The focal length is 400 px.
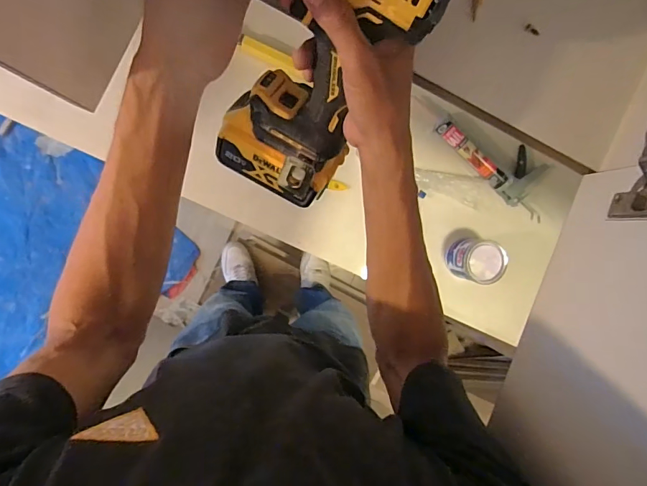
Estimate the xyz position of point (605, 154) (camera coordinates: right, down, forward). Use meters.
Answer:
(0.279, -0.088, 0.373)

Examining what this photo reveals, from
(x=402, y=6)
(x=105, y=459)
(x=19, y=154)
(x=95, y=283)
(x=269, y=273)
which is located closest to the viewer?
(x=105, y=459)

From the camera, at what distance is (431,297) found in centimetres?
38.8

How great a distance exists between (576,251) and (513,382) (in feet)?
0.452

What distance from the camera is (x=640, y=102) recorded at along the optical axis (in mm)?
356

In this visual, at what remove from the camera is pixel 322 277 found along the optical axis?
1.417m

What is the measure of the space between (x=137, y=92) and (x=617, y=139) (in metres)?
0.425

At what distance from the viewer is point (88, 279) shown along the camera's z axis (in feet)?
1.104

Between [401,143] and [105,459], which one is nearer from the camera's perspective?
[105,459]

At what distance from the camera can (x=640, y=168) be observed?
301mm

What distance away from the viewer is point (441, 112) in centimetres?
94.3

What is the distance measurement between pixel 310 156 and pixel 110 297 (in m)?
0.204

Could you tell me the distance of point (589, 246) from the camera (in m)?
0.342

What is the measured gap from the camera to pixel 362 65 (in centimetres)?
27.8

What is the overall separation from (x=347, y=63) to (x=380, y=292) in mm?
213

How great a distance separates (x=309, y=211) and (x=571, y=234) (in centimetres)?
65.9

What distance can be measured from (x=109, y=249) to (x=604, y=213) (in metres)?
0.416

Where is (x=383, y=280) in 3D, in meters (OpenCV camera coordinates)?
(0.059, 0.036, 0.386)

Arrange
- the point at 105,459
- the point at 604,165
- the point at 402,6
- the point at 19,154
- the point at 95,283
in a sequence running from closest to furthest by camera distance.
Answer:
the point at 105,459, the point at 402,6, the point at 95,283, the point at 604,165, the point at 19,154

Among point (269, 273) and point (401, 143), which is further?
point (269, 273)

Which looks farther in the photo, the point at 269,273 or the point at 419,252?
the point at 269,273

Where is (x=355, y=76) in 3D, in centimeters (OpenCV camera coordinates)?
(2.3, -11.8, 28.2)

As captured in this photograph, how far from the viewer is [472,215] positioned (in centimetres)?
102.6
